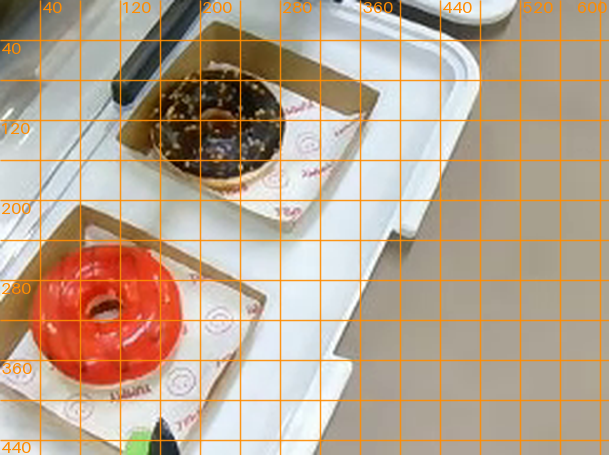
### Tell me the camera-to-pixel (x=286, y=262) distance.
55.8 cm

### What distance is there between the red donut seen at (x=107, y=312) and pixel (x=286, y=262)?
12.2 cm

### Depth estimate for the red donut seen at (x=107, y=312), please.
51.3 cm

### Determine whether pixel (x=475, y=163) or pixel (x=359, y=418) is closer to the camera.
pixel (x=359, y=418)

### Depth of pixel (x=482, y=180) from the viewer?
61.1 cm

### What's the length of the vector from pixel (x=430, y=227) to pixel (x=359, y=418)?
14.8 cm

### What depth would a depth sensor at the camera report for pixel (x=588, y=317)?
56.1 cm

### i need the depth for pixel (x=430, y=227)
58.8 cm

